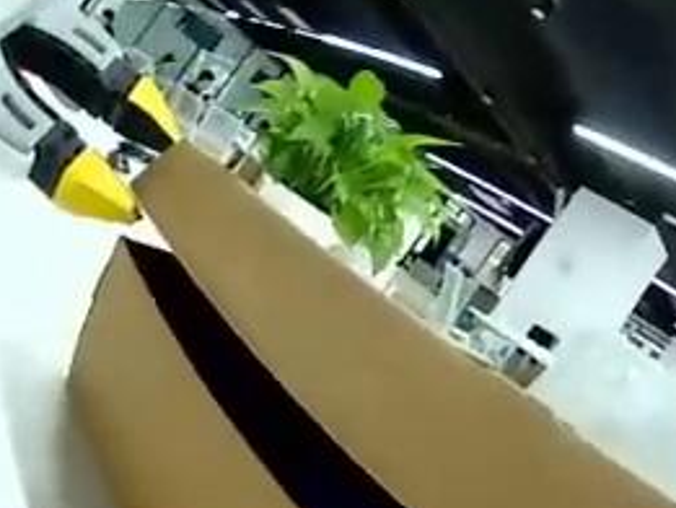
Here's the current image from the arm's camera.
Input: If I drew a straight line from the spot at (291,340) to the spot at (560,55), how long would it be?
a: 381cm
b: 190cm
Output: a
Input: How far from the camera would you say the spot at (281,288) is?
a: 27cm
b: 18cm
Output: b
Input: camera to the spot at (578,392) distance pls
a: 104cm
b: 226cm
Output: a
